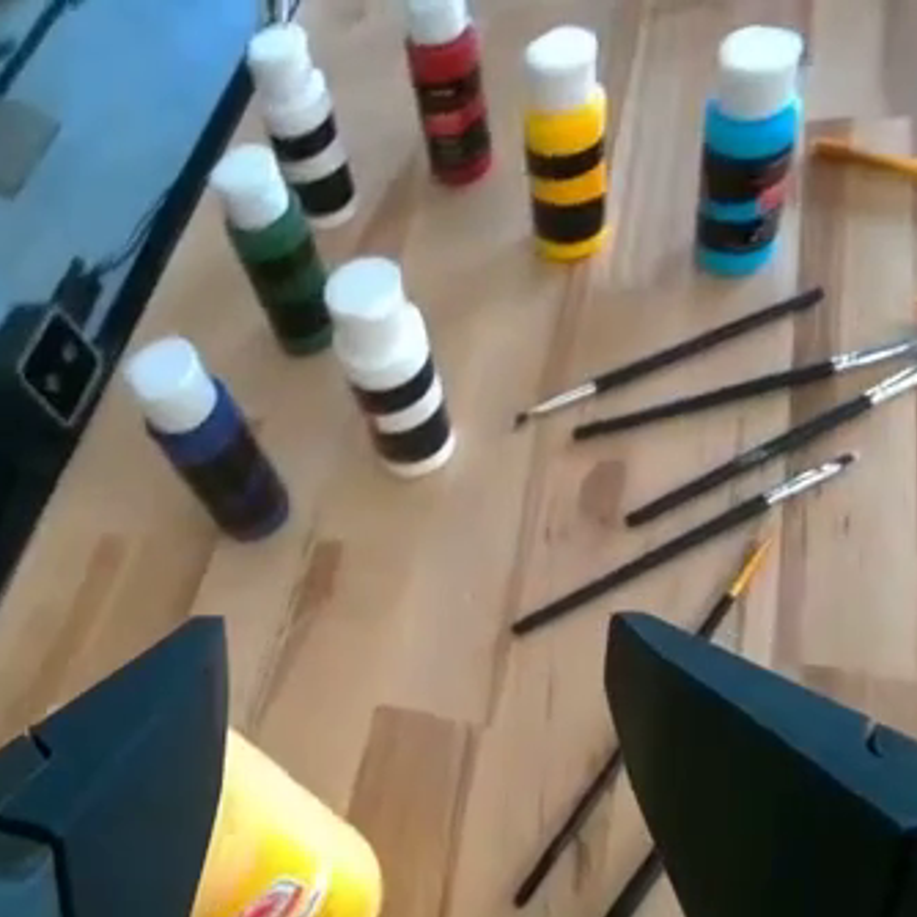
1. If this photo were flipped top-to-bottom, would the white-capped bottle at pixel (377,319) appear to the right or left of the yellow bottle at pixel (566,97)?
left
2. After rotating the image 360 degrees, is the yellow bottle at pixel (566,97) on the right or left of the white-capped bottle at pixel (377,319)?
right
